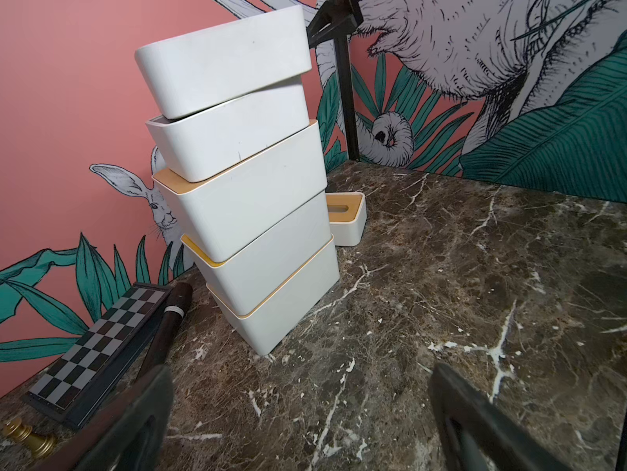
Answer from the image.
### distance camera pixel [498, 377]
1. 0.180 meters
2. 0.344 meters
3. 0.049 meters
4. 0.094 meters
2

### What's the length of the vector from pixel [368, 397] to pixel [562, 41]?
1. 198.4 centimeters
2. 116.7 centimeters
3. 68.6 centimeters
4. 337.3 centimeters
3

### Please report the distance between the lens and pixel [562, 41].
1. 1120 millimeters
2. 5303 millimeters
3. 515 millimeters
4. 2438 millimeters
3

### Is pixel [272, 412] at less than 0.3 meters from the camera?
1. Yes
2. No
2

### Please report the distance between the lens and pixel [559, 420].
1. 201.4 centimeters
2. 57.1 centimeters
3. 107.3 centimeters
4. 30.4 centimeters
4

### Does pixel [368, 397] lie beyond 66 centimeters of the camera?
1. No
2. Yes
1

